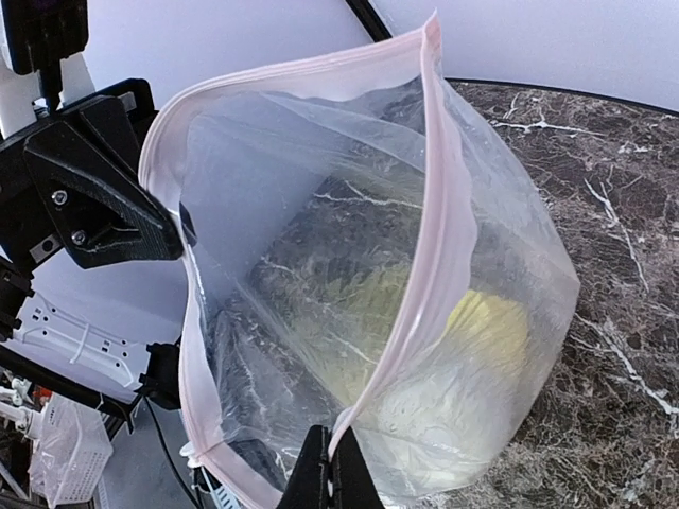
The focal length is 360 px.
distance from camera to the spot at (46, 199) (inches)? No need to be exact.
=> 5
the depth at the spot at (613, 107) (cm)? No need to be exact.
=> 39
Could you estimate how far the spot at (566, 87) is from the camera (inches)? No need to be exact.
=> 19
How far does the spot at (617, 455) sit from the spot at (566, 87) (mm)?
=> 546
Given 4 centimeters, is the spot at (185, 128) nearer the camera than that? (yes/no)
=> no
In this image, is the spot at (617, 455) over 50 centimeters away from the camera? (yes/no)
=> no
